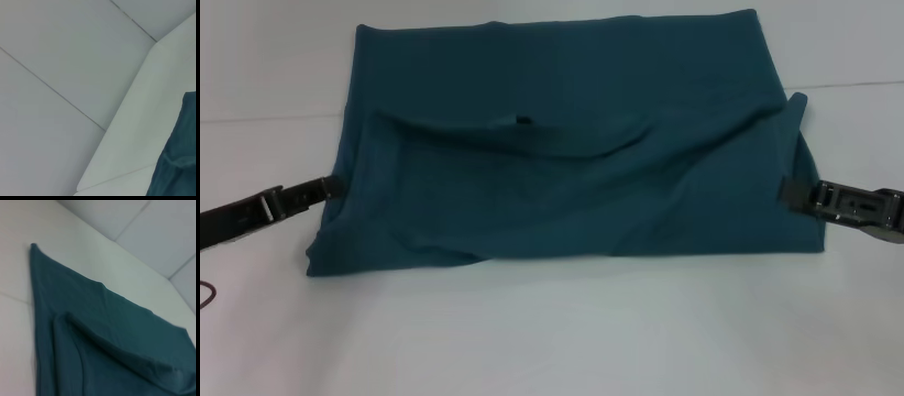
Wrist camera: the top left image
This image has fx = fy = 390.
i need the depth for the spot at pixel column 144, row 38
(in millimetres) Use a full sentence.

The spot at pixel column 144, row 38 has a depth from the camera of 1293mm.

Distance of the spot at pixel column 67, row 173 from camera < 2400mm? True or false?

True

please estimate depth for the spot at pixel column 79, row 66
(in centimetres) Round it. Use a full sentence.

The camera is separated from the spot at pixel column 79, row 66 by 115cm.

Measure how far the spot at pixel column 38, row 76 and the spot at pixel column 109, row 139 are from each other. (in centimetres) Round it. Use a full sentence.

The distance from the spot at pixel column 38, row 76 to the spot at pixel column 109, row 139 is 26cm.

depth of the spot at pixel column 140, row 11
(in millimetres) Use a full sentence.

Seen from the camera, the spot at pixel column 140, row 11 lies at a depth of 1230mm.

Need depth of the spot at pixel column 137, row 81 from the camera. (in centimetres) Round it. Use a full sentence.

Along the camera's viewing axis, the spot at pixel column 137, row 81 is 121cm out.

